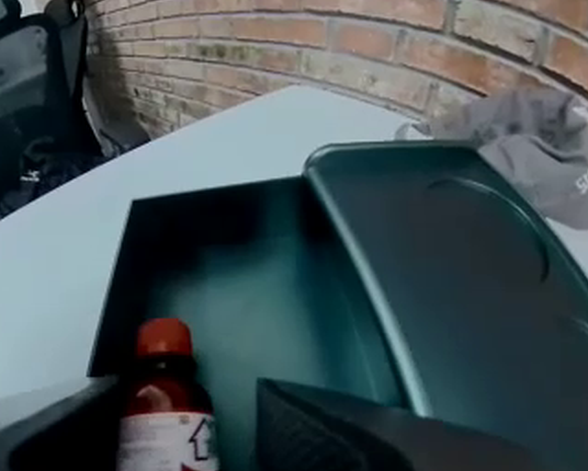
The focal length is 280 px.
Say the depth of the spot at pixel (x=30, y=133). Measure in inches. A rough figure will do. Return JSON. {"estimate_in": 22}
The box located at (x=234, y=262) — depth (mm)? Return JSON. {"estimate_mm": 198}
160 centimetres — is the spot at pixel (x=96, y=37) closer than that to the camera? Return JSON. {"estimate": true}
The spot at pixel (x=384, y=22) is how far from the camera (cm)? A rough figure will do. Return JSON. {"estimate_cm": 38}
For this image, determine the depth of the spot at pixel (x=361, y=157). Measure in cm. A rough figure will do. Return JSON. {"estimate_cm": 18}
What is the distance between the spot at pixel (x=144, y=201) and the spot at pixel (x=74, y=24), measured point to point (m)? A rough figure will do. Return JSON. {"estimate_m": 1.21}
